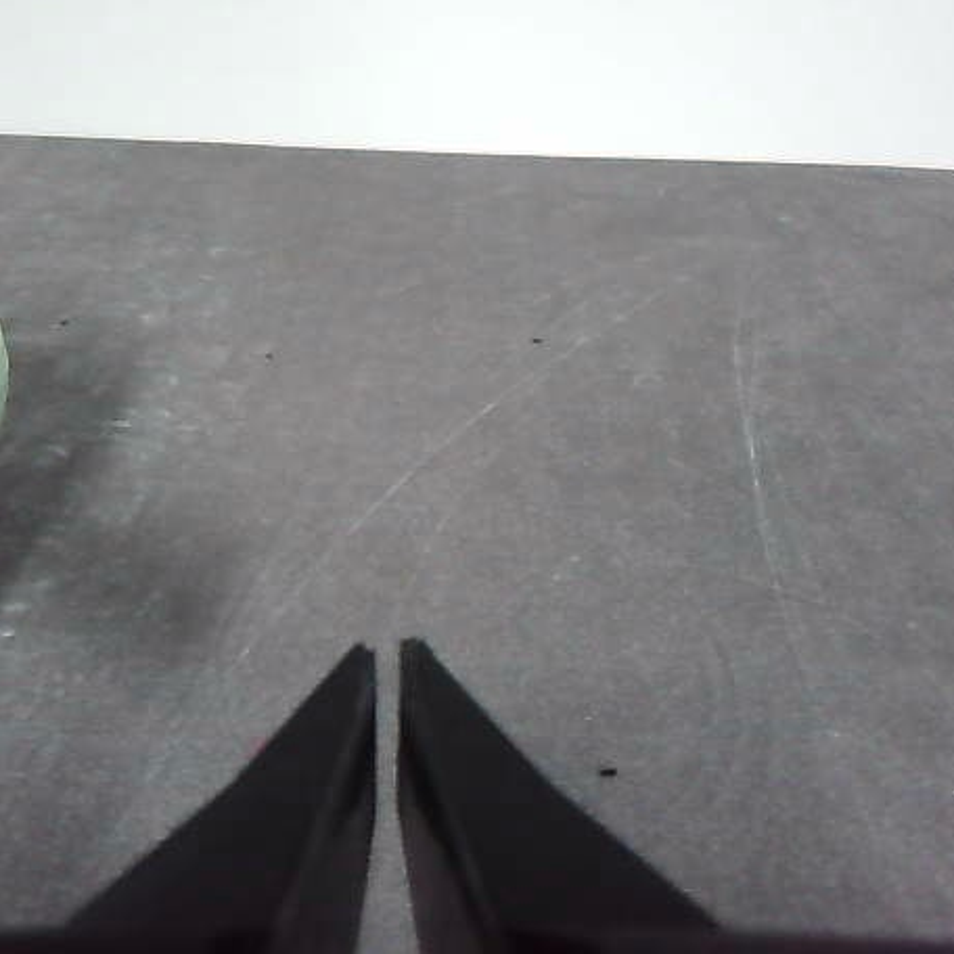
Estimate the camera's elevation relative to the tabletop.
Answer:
around 208 millimeters
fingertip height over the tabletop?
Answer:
around 114 millimeters
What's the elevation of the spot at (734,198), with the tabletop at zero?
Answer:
around 0 millimeters
